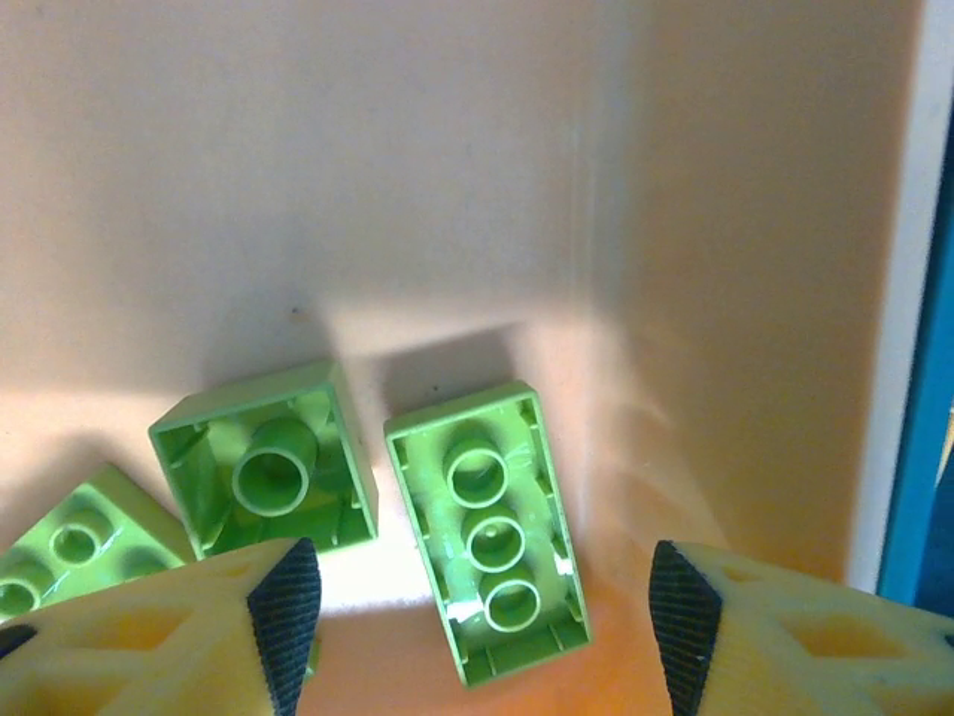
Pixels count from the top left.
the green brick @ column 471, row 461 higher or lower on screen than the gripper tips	higher
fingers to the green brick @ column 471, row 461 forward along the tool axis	3 centimetres
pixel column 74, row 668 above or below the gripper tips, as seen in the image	below
